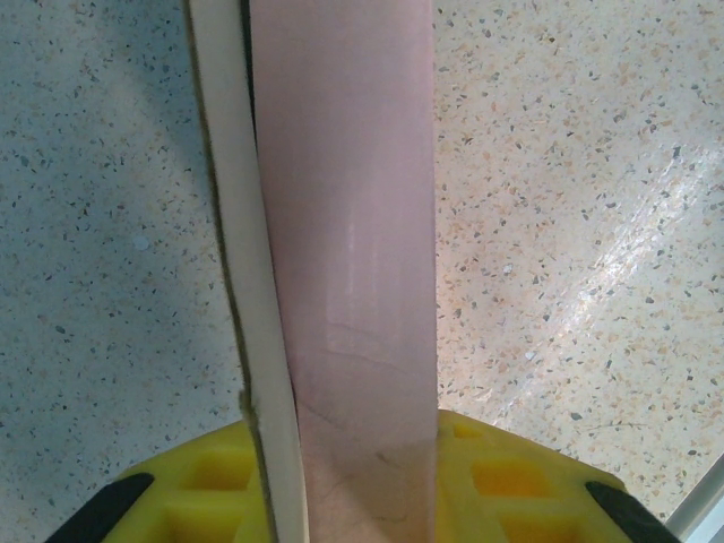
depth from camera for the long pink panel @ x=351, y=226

0.067 m

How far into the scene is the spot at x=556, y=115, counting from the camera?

0.190 m

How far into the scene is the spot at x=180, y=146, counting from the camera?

0.207 m

